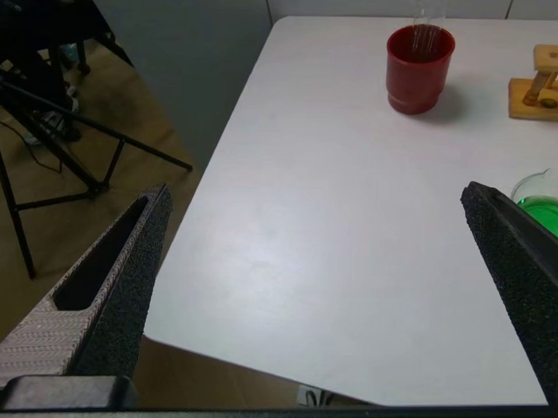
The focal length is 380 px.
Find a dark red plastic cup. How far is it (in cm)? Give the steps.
Location: (419, 68)
Opposite edges: (387, 60), (446, 76)
Span in the image = sqrt((446 - 387)**2 + (76 - 60)**2) = 61 px
True span ~ 7.7 cm
Depth = focal length * true span / span in the image = 380 * 7.7 / 61 = 48.0 cm
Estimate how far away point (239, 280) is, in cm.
44.4
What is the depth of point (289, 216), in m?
0.475
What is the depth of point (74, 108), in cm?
189.4
